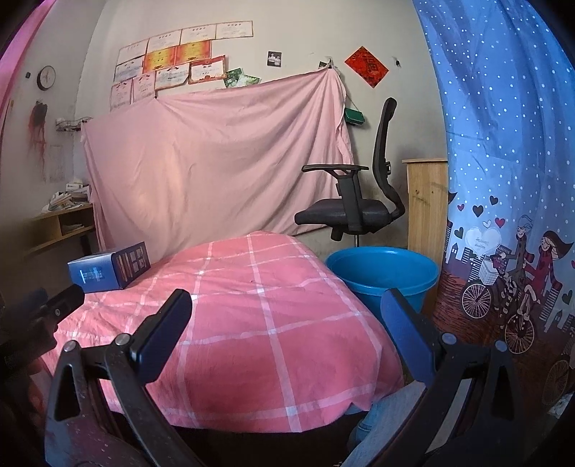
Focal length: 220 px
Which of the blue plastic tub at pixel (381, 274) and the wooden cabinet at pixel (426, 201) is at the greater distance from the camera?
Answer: The wooden cabinet.
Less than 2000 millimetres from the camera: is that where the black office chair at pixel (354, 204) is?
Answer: Yep.
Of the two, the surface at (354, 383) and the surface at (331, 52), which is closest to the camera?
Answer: The surface at (354, 383).
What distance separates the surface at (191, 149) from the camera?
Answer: Approximately 1259 millimetres.
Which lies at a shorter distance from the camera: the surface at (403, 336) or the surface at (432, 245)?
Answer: The surface at (403, 336).
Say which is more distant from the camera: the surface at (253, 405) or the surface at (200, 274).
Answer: The surface at (200, 274).
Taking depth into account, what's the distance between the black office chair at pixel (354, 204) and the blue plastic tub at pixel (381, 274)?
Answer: Approximately 338 millimetres.
